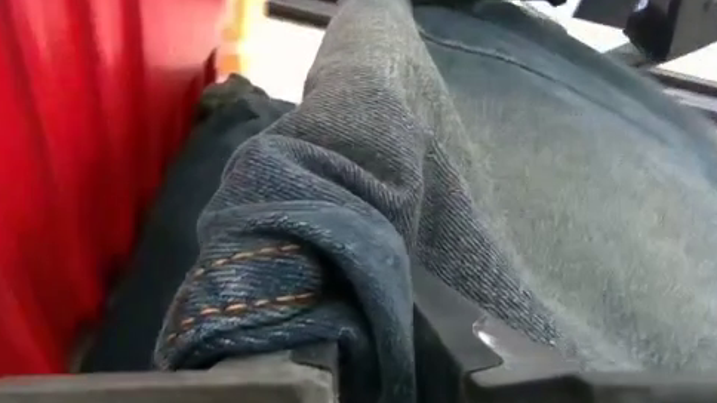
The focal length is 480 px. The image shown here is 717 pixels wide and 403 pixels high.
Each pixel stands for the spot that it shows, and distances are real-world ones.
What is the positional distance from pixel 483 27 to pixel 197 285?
0.228 meters

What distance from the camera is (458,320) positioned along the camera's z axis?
0.074m

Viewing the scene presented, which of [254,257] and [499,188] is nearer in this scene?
[254,257]

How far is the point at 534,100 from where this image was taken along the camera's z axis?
237mm

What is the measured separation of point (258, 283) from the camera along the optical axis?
74 mm

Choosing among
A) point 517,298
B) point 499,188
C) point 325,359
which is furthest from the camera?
point 499,188

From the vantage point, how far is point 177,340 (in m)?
0.068

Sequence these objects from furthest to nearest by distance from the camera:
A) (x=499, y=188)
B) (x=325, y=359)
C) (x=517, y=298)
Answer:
1. (x=499, y=188)
2. (x=517, y=298)
3. (x=325, y=359)

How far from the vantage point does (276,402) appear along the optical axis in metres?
0.035

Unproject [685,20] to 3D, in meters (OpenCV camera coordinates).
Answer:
(0.127, -0.071, 0.195)

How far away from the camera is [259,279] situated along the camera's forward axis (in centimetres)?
7.4

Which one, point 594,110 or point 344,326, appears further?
point 594,110

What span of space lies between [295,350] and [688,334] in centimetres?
17.3

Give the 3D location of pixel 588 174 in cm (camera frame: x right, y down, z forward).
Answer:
(10.0, -1.2, 21.5)

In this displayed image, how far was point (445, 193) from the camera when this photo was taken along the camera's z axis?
0.420ft

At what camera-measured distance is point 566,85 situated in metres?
0.252

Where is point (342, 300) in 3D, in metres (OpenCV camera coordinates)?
(-0.003, 0.016, 0.079)

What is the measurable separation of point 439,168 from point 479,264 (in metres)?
0.027

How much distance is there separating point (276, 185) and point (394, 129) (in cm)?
3.6

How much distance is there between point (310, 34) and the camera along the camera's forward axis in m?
0.469

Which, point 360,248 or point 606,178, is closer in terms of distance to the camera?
point 360,248

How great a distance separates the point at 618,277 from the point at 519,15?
149 mm

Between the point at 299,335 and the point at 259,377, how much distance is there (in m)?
0.032
